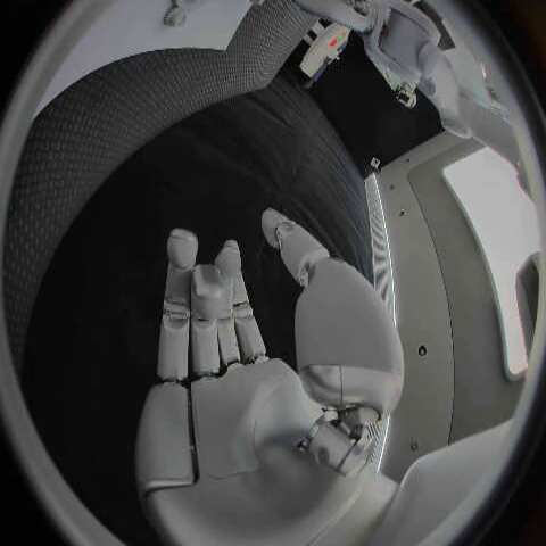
[request] What's the distance to the surface at [171, 117] from the camera position? No need to be exact. Use a full sentence.
[reply] Relative to the camera, the surface at [171, 117] sits at a depth of 8 in.
[request] What distance is the surface at [142, 158] from the camera at? No need to be exact. Use a full sentence.
[reply] The range from the camera to the surface at [142, 158] is 7 in.
[request] The surface at [171, 117] is how far from the surface at [142, 158]? No need to be exact. Use a full sentence.
[reply] A string stretched from the surface at [142, 158] to the surface at [171, 117] would measure 3 in.
